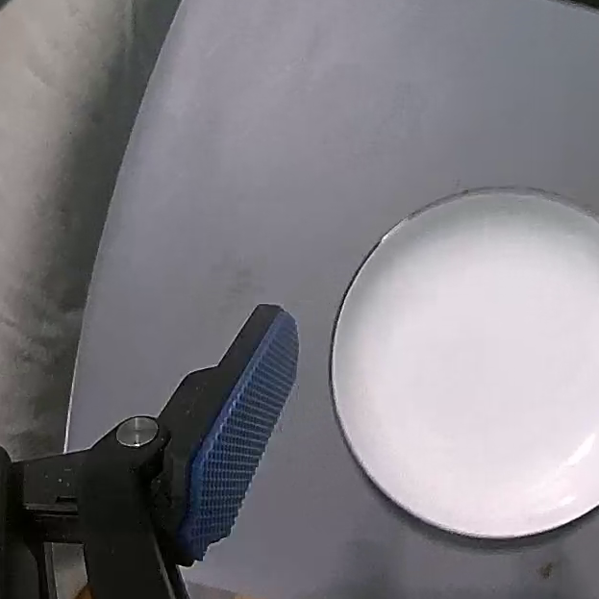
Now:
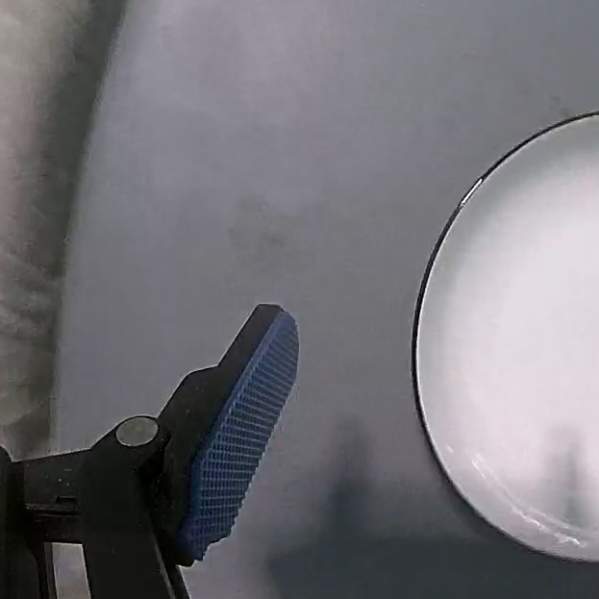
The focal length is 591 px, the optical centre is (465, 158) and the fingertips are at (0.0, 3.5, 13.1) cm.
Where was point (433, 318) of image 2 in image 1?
[341, 343]
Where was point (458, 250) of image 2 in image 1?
[363, 296]
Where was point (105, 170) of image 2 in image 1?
[120, 221]
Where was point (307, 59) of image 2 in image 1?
[273, 142]
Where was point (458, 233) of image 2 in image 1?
[362, 283]
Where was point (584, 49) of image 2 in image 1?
[483, 141]
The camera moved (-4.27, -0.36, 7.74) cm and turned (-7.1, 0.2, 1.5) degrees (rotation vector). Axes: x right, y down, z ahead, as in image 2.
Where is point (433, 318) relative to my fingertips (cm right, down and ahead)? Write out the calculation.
Same point in image 1: (341, 343)
Lens distortion: small
Without the rotation = (341, 343) rotated by (7.1, -0.2, -1.5) degrees = (346, 268)
Shift in x = 346 − 433 = -87 px
Pixels from centre = 346 − 465 = -119 px
Depth = (focal length × move right − pixels from centre × move ahead) / shift = (591 × (-4.27) − (-119) × 7.74) / (-87) = (-2523.57 − (-921.06)) / (-87) = -1602.51 / (-87) = 18.4 cm
Right of the camera = (x − centre x) × depth / focal length = (433 − 465) × 18.4 / 591 = -1.0 cm
Down from the camera = (y − centre y) × depth / focal length = (318 − 158) × 18.4 / 591 = 5.0 cm
Offset = (right, down, depth) − fingertips = (-1.0, 5.0, 18.4) − (0.0, 3.5, 13.1) = (-1.0, 1.5, 5.3) cm
Would the fingertips close on that exact spot? no
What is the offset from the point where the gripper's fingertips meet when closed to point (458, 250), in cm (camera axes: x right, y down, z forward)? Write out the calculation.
Same point in image 1: (363, 296)
Lens distortion: small
Without the rotation = (363, 296) rotated by (7.1, -0.2, -1.5) degrees = (366, 223)
Shift in x = 366 − 458 = -92 px
Pixels from centre = 366 − 465 = -99 px
Depth = (focal length × move right − pixels from centre × move ahead) / shift = (591 × (-4.27) − (-99) × 7.74) / (-92) = (-2523.57 − (-766.26)) / (-92) = -1757.31 / (-92) = 19.1 cm
Right of the camera = (x − centre x) × depth / focal length = (458 − 465) × 19.1 / 591 = -0.2 cm
Down from the camera = (y − centre y) × depth / focal length = (250 − 158) × 19.1 / 591 = 3.0 cm
Offset = (right, down, depth) − fingertips = (-0.2, 3.0, 19.1) − (0.0, 3.5, 13.1) = (-0.2, -0.5, 6.0) cm
Would the fingertips close on that exact spot? no
